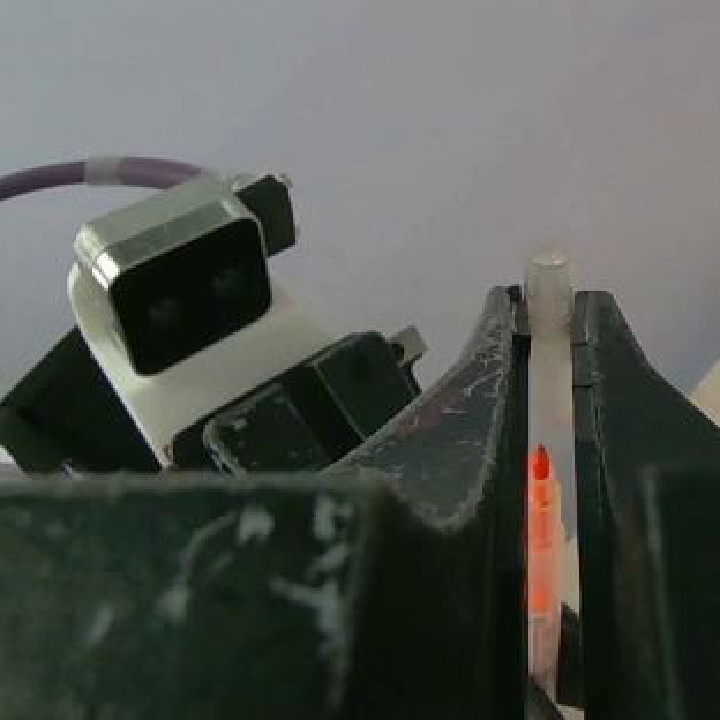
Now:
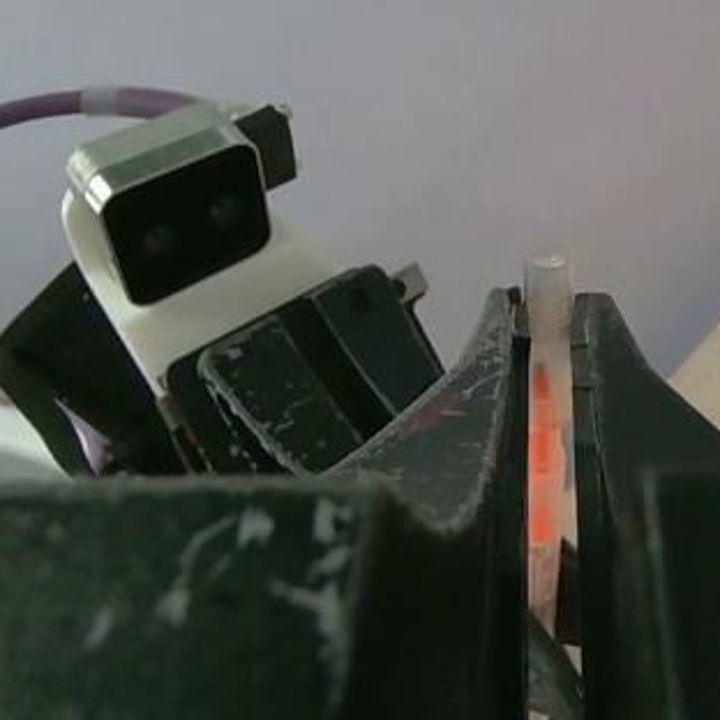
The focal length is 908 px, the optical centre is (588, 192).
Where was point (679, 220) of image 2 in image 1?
[658, 281]
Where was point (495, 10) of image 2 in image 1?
[472, 81]
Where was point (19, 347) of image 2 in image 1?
[25, 408]
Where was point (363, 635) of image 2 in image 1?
on the gripper
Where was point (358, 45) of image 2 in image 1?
[340, 118]
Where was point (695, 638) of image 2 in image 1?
on the gripper
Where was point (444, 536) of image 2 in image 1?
on the gripper
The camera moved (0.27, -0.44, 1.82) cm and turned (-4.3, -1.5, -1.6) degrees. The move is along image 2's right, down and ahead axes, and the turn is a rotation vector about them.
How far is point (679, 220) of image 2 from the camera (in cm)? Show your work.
Match in image 1: (658, 281)
Lens distortion: small
Without the rotation = (658, 281) rotated by (4.3, 1.5, 1.6) degrees = (680, 215)
Parallax in y = 215 - 220 = -5 px, too small to triangulate
Depth by eye: about 88.5 cm
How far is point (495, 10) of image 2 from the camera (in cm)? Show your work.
Match in image 1: (472, 81)
Lens distortion: small
Without the rotation = (472, 81) rotated by (4.3, 1.5, 1.6) degrees = (499, 9)
Parallax in x = 499 - 495 = 4 px, too small to triangulate
Depth by eye: about 81.3 cm
